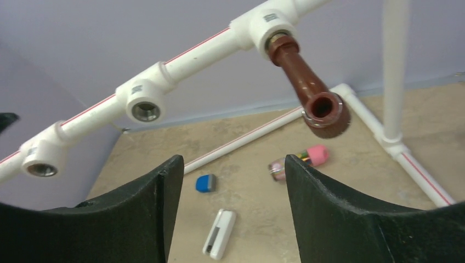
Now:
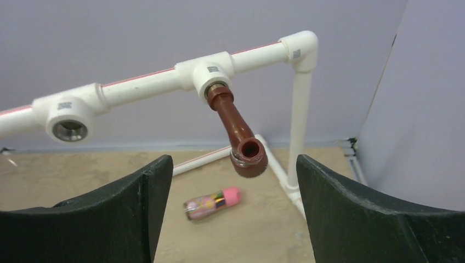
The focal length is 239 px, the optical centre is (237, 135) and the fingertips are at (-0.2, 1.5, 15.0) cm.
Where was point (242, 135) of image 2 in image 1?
[312, 91]
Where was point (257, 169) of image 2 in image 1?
[338, 127]
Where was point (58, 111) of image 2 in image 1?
[132, 96]
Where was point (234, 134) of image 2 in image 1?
[302, 91]
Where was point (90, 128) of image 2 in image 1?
[162, 107]
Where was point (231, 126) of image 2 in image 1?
[298, 82]
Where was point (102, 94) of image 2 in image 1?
[166, 71]
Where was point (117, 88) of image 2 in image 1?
[177, 62]
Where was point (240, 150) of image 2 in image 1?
[310, 110]
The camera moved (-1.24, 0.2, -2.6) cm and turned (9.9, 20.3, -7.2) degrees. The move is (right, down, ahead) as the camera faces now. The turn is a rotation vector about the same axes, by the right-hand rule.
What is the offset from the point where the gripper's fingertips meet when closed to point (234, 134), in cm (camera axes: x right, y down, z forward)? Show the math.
Match in image 1: (302, 91)
Lens distortion: small
Without the rotation = (302, 91) rotated by (-9.9, -20.3, 7.2) degrees = (218, 137)
Disparity in x = 218 - 234 = -16 px
Pixels from centre = 218 - 237 = -19 px
Depth = (focal length * move right - pixels from centre * move ahead) / disparity = (239 * (-1.24) - (-19) * (-2.6)) / (-16) = (-296.36 - 49.4) / (-16) = -345.76 / (-16) = 21.6 cm
Right of the camera = (x - centre x) * depth / focal length = (234 - 237) * 21.6 / 239 = -0.3 cm
Down from the camera = (y - centre y) * depth / focal length = (134 - 135) * 21.6 / 239 = -0.1 cm
Offset = (right, down, depth) - fingertips = (-0.3, -0.1, 21.6) - (-0.2, 1.5, 15.0) = (-0.1, -1.6, 6.6) cm
Is that point where the fingertips would close? no
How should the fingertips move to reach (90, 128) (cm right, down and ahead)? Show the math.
Match in image 1: (162, 107)
Lens distortion: small
Without the rotation = (162, 107) rotated by (-9.9, -20.3, 7.2) degrees = (56, 130)
Disparity in x = 56 - 90 = -34 px
Pixels from centre = 56 - 237 = -181 px
Depth = (focal length * move right - pixels from centre * move ahead) / disparity = (239 * (-1.24) - (-181) * (-2.6)) / (-34) = (-296.36 - 470.6) / (-34) = -766.96 / (-34) = 22.6 cm
Right of the camera = (x - centre x) * depth / focal length = (90 - 237) * 22.6 / 239 = -13.9 cm
Down from the camera = (y - centre y) * depth / focal length = (128 - 135) * 22.6 / 239 = -0.7 cm
Offset = (right, down, depth) - fingertips = (-13.9, -0.7, 22.6) - (-0.2, 1.5, 15.0) = (-13.7, -2.2, 7.6) cm
Is that point where the fingertips would close? no
